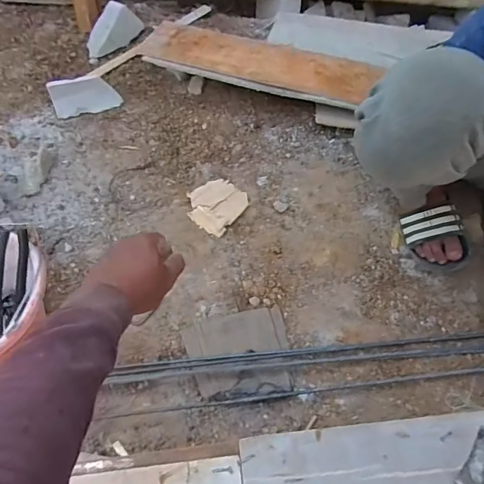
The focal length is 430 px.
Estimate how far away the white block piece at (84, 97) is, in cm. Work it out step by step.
Opposite edges: (52, 105), (118, 93)
Physical size: about 17.1 cm
Size in pixels = sqrt((118 - 52)^2 + (105 - 93)^2) = 67 px
Distance = focal length * physical size / size in pixels = 430 * 17.1 / 67 = 109.7 cm
